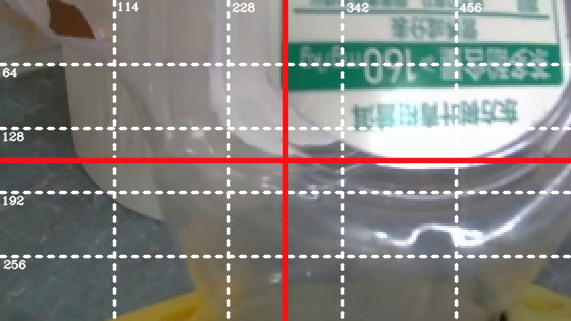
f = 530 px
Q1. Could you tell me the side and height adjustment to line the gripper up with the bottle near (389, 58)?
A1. 0.3 cm right and 5.2 cm up should do it.

